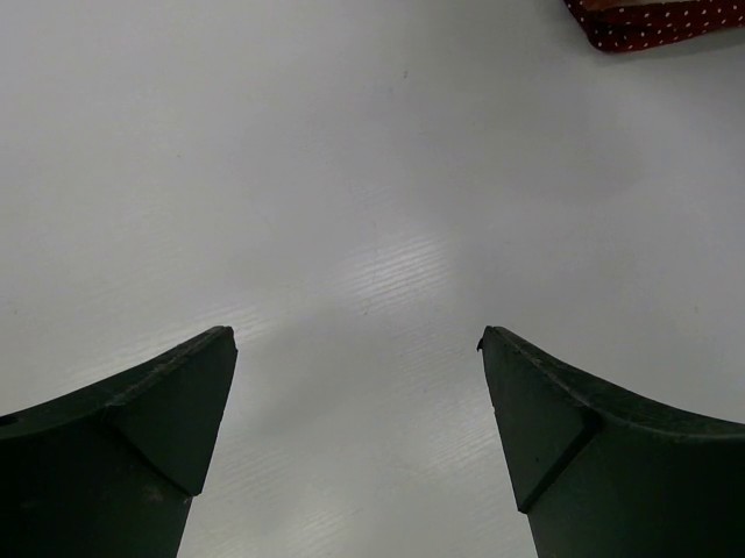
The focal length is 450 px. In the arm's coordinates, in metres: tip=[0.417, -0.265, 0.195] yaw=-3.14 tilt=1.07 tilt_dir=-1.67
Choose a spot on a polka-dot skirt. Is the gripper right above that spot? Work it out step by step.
Polka-dot skirt: at (630, 28)
Going straight down, the gripper lands at: (325, 351)
Gap right in the image: about 0.253 m
Gap up in the image: about 0.272 m
Image right, in the arm's axes = (cos(yaw), sin(yaw)) = (cos(-3.14), sin(-3.14)) = (-1.000, -0.002)
Image up, in the arm's axes = (-sin(yaw), cos(yaw)) = (0.002, -1.000)
Move = gap right * image right + gap up * image up = 0.253 * (-1.000, -0.002) + 0.272 * (0.002, -1.000) = (-0.252, -0.273) m
Goal = tip + move = (0.417, -0.265) + (-0.252, -0.273) = (0.165, -0.538) m
Length of the move = sqrt((-0.252)^2 + (-0.273)^2) = 0.372 m
Lined up (within 0.02 m)? 0.372 >= 0.02, so no
